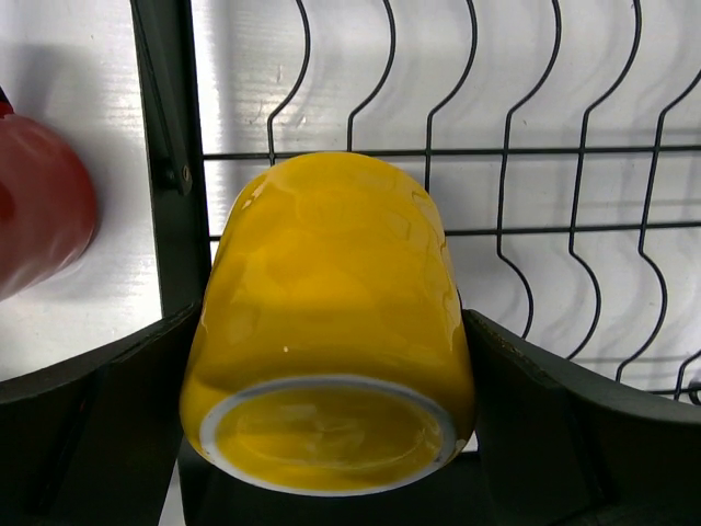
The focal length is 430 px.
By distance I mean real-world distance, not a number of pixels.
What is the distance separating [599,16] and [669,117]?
6.3 cm

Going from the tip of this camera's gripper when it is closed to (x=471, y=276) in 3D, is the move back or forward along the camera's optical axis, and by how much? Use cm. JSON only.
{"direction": "forward", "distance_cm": 8.5}

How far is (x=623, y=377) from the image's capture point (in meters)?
0.252

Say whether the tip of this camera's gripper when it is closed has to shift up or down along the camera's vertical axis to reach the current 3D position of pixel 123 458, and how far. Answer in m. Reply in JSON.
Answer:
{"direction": "down", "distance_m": 0.025}

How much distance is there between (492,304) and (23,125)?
0.799 feet

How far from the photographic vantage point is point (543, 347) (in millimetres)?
246

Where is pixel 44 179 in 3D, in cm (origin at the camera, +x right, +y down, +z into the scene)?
(-12.7, -3.6, 17.6)

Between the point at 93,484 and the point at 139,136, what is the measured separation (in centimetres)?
17.5

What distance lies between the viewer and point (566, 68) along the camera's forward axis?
209mm

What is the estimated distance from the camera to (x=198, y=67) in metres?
0.203

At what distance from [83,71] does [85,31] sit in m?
0.018

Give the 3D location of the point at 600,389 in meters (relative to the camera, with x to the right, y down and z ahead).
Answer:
(0.047, 0.023, 0.079)

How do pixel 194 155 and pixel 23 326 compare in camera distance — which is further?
pixel 23 326

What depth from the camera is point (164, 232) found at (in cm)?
15.7

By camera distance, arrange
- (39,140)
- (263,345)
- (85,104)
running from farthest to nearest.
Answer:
(85,104)
(39,140)
(263,345)

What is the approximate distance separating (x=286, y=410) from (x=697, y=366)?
0.270 metres

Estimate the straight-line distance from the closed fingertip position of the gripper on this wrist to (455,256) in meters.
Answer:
0.106

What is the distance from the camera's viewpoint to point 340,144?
0.215 meters

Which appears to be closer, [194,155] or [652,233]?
[194,155]

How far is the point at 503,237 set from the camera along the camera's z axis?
0.753ft

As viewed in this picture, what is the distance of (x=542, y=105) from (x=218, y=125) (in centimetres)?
16.2

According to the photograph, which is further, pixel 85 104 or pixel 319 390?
pixel 85 104

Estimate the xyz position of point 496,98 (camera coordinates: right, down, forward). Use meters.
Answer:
(0.073, -0.083, 0.212)

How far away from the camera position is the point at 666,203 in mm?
227

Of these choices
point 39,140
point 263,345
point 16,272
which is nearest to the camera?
point 263,345

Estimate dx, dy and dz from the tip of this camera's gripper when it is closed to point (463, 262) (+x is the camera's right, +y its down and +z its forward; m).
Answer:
(0.068, -0.020, 0.083)

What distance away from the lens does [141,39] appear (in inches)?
5.01
